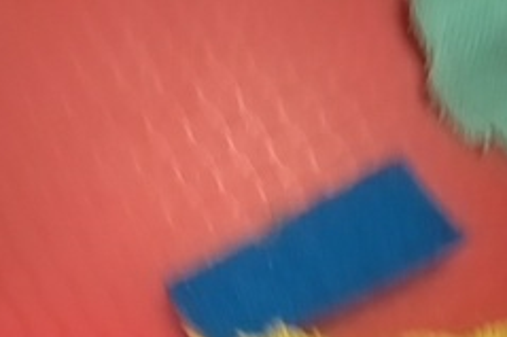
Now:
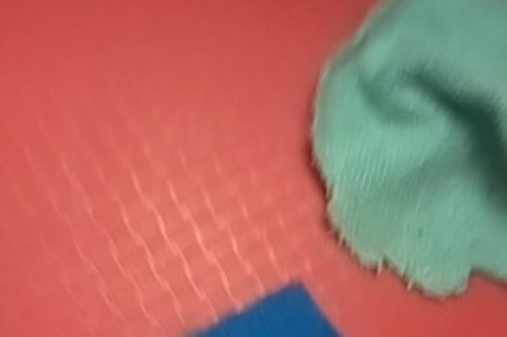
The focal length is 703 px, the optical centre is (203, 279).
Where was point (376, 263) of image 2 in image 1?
[483, 137]
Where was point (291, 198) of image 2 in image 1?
[385, 66]
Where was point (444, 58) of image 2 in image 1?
out of view
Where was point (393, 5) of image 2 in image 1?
out of view
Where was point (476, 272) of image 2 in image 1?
out of view
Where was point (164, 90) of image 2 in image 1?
out of view
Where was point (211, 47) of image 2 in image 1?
out of view
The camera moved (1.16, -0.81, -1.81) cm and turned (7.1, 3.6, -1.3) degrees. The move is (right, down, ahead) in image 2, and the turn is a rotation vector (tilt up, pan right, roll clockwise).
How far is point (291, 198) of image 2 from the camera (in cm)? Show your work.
Same point in image 1: (385, 66)
Lens distortion: small
Without the rotation = (385, 66) rotated by (-7.1, -3.6, 1.3) degrees = (338, 164)
Shift in x = 338 - 291 = 47 px
Pixels from centre = 338 - 203 = 135 px
Depth = (focal length · move right - pixels from centre · move ahead) / shift = (703 · 1.16 - 135 · (-1.81)) / 47 = (815.48 - (-244.35)) / 47 = 1059.83 / 47 = 22.5 cm
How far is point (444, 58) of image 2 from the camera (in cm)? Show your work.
Same point in image 1: out of view, so can't triangulate
Depth by eye ≈ 21.0 cm
